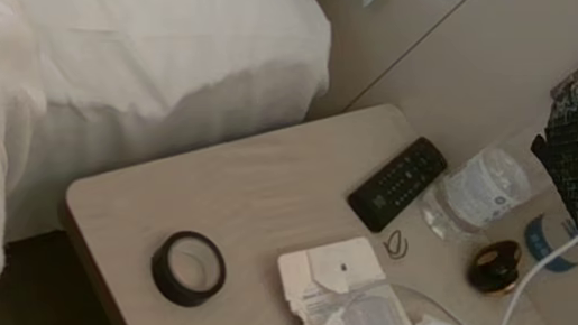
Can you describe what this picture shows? A pale bedside table beside a bed with white bedding holds a black remote, a roll of black tape, a clear plastic bottle, a white box or packet and some other small items.
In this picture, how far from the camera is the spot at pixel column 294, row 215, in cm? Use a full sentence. The camera sees the spot at pixel column 294, row 215 at a depth of 67.9 centimeters.
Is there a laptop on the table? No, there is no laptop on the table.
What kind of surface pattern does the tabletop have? The tabletop has a pale, wood-like grain.
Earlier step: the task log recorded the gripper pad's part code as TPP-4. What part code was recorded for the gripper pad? The recorded part code was TPP-4.
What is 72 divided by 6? It is 12
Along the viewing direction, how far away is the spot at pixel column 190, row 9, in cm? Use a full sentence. The camera is separated from the spot at pixel column 190, row 9 by 62.7 centimeters.
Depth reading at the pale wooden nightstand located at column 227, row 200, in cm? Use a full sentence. The distance from the camera to the pale wooden nightstand located at column 227, row 200 is 63.6 centimeters.
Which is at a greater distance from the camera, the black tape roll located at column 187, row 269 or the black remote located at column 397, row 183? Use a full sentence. Of the black tape roll located at column 187, row 269 and the black remote located at column 397, row 183, the camera is farther from the black remote.
